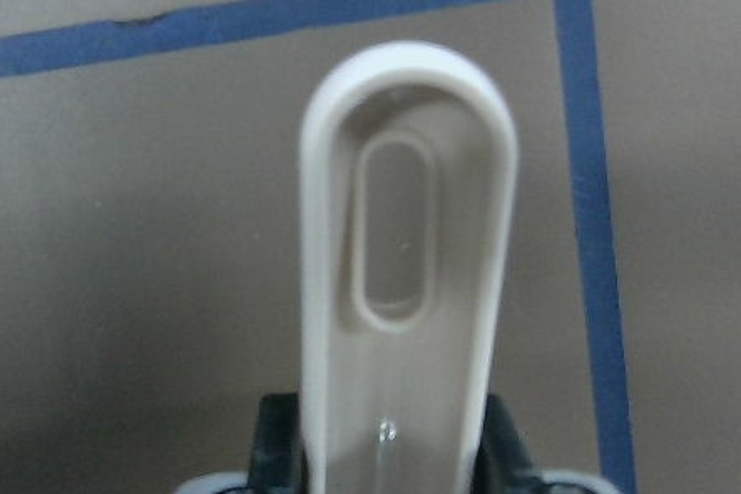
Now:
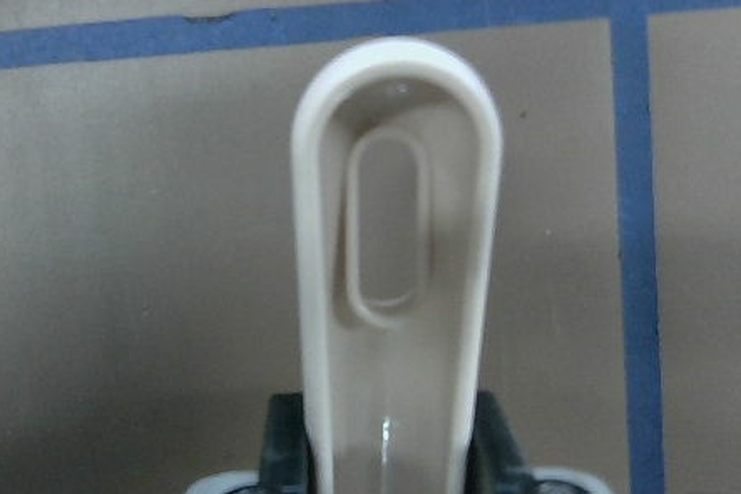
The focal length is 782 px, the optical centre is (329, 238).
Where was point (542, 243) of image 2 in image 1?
hidden
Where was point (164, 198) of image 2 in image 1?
[110, 210]
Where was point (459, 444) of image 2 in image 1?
moved
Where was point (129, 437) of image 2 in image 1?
[97, 453]
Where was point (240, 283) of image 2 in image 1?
[195, 291]
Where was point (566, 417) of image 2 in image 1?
[534, 398]
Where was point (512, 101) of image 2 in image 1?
hidden
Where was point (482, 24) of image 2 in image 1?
[422, 7]
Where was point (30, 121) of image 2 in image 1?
out of view
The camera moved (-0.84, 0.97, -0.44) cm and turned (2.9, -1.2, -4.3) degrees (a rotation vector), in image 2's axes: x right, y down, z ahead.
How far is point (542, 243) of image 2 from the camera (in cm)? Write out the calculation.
Same point in image 1: hidden, so can't triangulate
Depth ≈ 21.4 cm
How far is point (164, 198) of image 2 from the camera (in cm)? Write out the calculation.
Same point in image 1: (110, 210)
Lens distortion: small
Corrected for the turn = (110, 210) rotated by (-2.9, 1.2, 4.3) degrees = (129, 234)
Disparity in y = 234 − 198 = 36 px
Pixels from centre = 234 − 238 = -4 px
Depth = (focal length × move down − pixels from centre × move ahead) / disparity = (782 × 0.97 − (-4) × (-0.44)) / 36 = (758.54 − 1.76) / 36 = 756.78 / 36 = 21.0 cm
